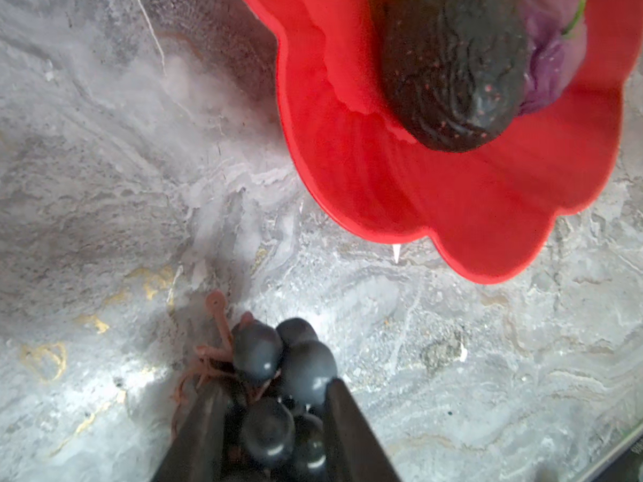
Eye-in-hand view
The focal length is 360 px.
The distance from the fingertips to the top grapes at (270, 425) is 17mm.
